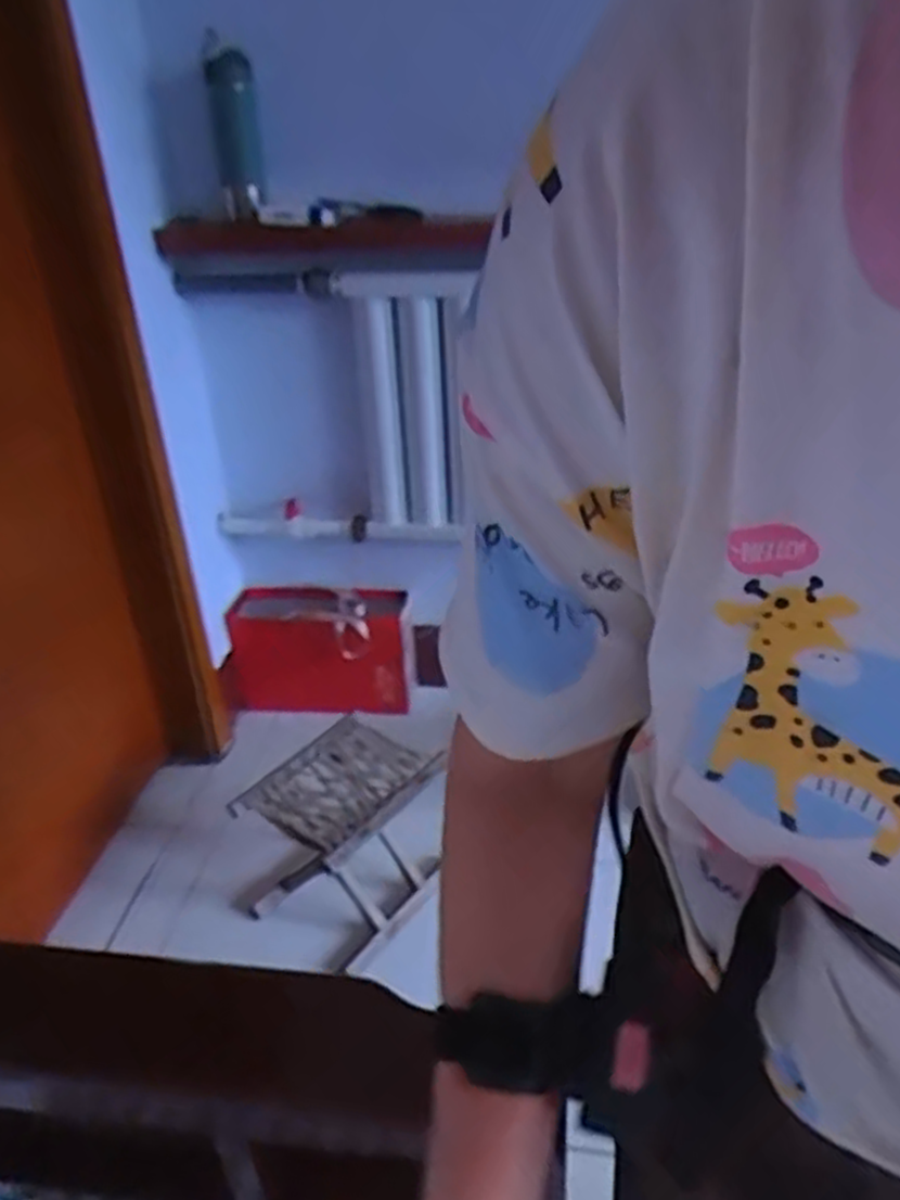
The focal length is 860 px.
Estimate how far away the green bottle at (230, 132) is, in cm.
145.6
